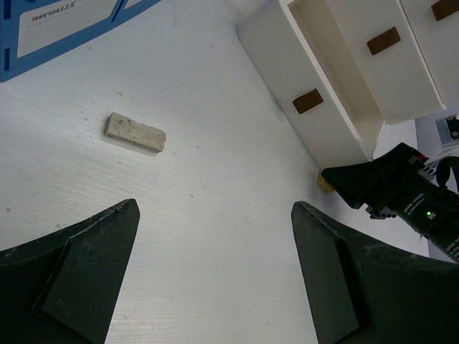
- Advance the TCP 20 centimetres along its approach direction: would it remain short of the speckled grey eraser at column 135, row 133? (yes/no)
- No
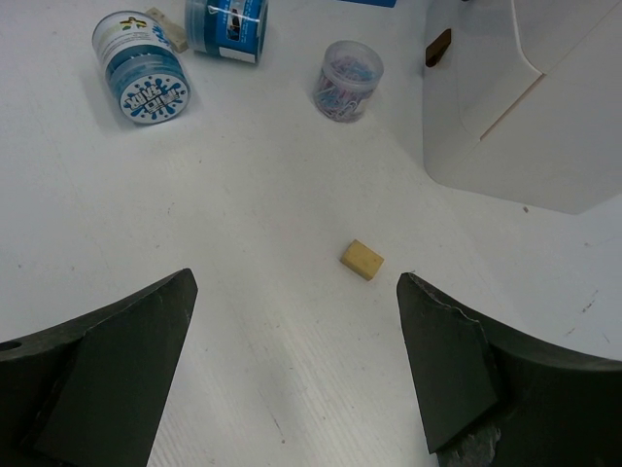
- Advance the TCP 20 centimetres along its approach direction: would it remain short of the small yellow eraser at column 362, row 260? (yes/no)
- No
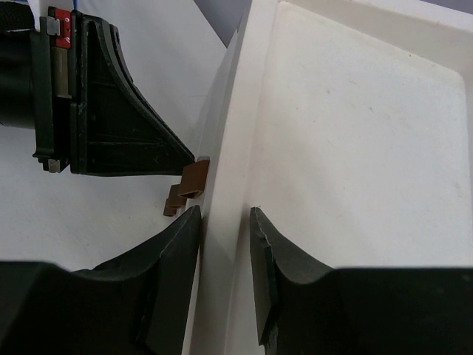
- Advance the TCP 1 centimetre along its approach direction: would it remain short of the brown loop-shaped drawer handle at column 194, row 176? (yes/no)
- Yes
